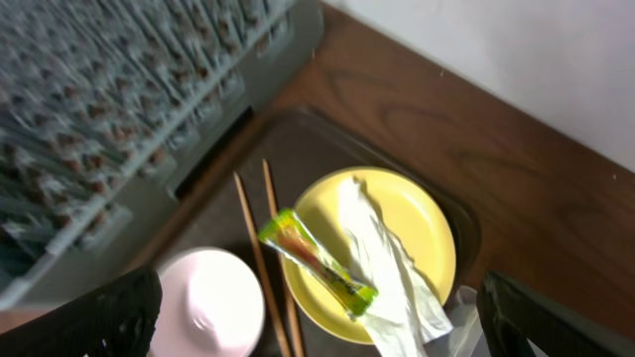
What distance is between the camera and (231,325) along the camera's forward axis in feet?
1.152

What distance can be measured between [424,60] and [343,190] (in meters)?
0.223

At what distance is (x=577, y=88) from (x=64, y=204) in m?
0.607

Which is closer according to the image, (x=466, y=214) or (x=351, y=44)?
(x=466, y=214)

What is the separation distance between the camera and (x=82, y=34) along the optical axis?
1.559 ft

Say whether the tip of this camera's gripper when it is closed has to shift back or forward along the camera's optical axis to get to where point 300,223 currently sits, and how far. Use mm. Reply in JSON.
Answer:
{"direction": "forward", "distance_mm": 246}

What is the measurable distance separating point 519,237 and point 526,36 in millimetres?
218

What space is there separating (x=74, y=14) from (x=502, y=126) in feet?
2.090

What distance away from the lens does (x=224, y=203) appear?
15.58 inches

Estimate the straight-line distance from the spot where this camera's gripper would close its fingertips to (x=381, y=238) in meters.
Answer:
0.272

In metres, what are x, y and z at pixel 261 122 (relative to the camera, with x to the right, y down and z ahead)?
(-0.070, -0.072, 0.428)

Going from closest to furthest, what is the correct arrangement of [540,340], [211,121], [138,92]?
[540,340]
[211,121]
[138,92]

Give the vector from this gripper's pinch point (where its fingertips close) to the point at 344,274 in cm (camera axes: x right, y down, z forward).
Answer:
(3.1, 6.6, 23.8)

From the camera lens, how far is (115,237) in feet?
1.118

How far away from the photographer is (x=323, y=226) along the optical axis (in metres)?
0.379

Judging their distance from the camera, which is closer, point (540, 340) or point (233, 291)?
point (540, 340)

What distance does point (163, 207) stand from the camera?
38.0cm

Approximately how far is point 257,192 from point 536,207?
330mm

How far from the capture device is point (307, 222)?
0.380 metres

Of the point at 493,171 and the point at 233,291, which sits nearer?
the point at 233,291

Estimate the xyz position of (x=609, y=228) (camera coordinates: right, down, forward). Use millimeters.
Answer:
(332, 58, 359)

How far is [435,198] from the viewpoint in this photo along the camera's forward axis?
0.383m

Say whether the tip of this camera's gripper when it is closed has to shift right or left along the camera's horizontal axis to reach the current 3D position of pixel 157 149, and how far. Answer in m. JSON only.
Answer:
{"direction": "left", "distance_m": 0.158}

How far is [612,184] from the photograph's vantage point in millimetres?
374

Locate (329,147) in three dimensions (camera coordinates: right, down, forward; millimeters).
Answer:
(19, -38, 410)

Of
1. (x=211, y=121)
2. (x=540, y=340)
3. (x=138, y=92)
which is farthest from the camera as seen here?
(x=138, y=92)

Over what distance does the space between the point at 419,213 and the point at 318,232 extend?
11.8 cm
